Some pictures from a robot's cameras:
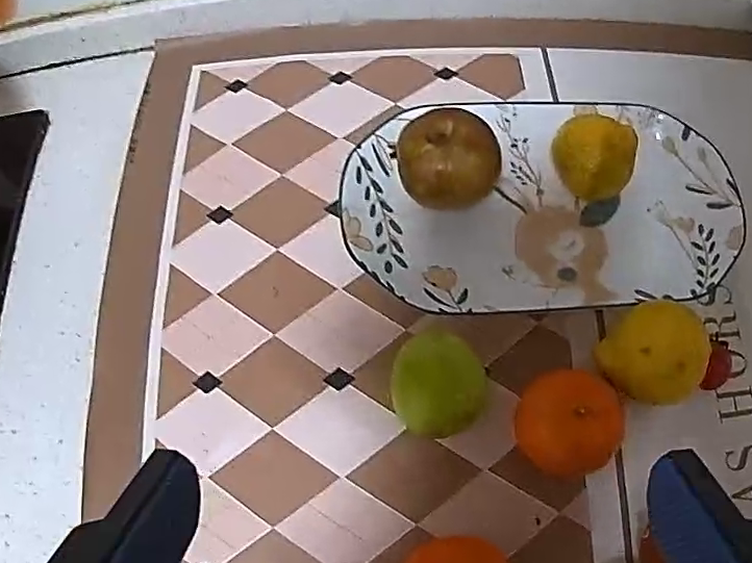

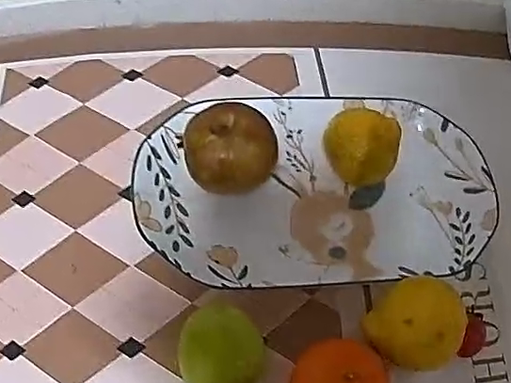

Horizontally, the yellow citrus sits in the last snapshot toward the right.
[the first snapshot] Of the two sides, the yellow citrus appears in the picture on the right.
